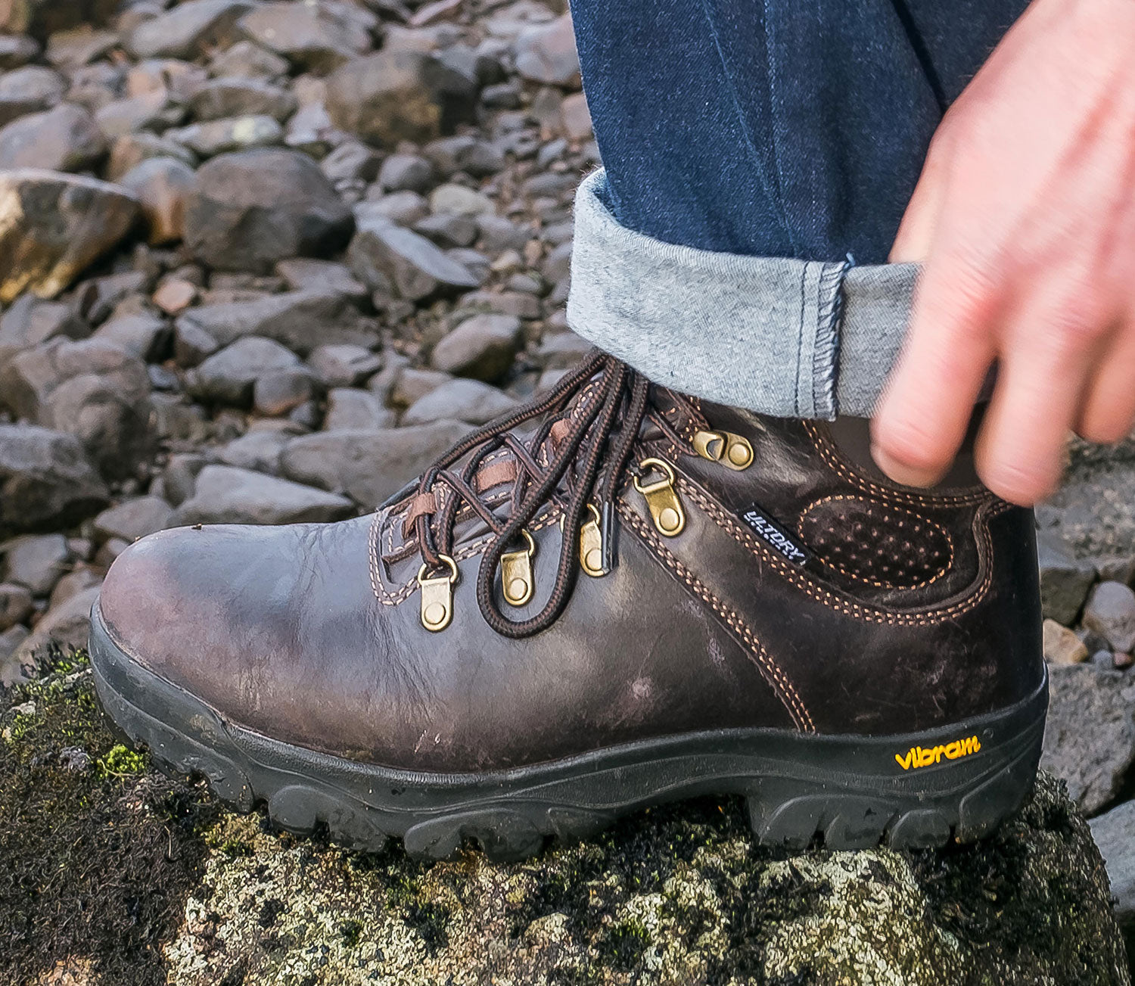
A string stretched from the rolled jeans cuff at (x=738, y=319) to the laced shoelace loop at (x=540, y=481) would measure 10.5 centimeters.
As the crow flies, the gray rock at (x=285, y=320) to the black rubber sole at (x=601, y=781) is 98.5 centimeters.
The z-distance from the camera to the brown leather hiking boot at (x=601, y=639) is 55.1 centimeters.
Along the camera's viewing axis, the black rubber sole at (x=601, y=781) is 55.9 centimeters out.
